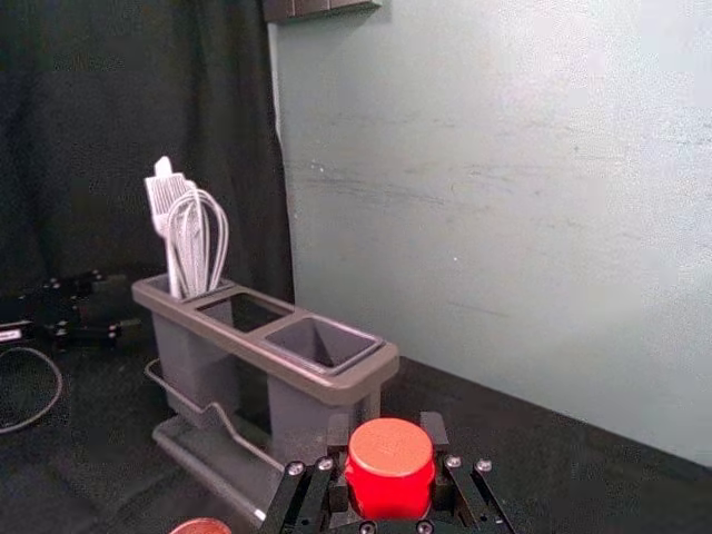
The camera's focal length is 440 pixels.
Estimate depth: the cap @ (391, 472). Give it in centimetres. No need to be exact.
12 cm
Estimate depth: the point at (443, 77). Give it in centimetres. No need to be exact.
73 cm
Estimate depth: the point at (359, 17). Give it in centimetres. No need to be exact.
79 cm
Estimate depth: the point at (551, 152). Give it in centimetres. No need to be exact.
66 cm
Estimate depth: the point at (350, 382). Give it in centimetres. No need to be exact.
23 cm
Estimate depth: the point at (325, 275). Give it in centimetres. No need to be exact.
103 cm
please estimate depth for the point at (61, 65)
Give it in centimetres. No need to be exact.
73 cm
